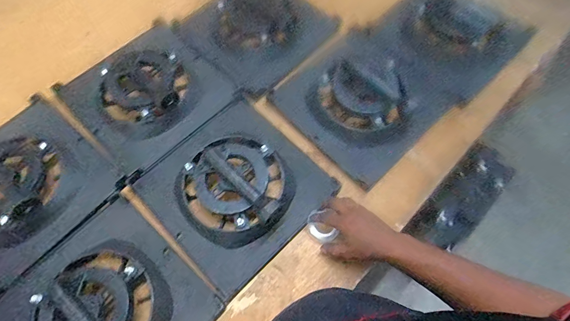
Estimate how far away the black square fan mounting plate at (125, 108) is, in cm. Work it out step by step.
Edges: (100, 143), (203, 60)
Physical size: about 28.5 cm
Size in the image = sqrt((203 - 100)^2 + (143 - 60)^2) = 132 px
Focal length: about 330 px
Depth = focal length * physical size / size in the image = 330 * 28.5 / 132 = 71.2 cm
